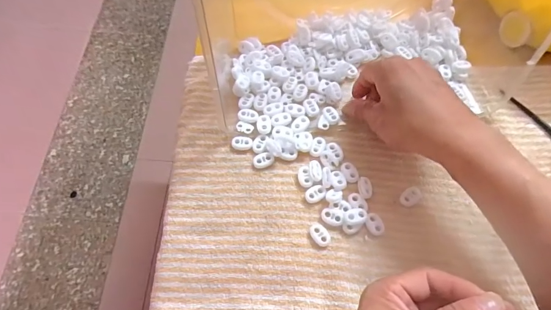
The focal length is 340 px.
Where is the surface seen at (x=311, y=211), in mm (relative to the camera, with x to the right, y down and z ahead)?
(36, 56, 343)

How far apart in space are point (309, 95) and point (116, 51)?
37.75 inches

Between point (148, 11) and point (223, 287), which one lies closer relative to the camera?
point (223, 287)

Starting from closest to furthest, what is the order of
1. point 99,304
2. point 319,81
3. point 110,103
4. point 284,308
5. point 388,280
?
point 388,280 → point 284,308 → point 319,81 → point 99,304 → point 110,103

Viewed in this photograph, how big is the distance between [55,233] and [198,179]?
27.46 inches

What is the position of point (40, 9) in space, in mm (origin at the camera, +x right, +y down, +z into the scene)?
(-965, -595, 1398)

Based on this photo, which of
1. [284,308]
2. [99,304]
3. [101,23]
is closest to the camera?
[284,308]

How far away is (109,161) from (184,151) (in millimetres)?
669

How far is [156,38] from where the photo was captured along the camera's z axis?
1.13 meters

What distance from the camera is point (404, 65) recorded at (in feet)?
1.00

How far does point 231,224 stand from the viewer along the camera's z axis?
0.34m

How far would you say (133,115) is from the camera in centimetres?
100.2

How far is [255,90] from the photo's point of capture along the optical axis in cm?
38.7

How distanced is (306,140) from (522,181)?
0.19 m

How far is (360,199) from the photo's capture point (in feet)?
1.12

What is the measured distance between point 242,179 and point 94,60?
0.99 meters

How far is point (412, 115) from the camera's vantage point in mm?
288

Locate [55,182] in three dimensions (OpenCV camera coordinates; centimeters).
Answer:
(-59.9, 7.5, 91.6)

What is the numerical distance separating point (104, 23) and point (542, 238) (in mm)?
1335

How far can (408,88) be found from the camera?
11.62 inches

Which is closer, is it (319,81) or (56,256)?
(319,81)

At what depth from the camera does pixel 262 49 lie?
0.42 meters
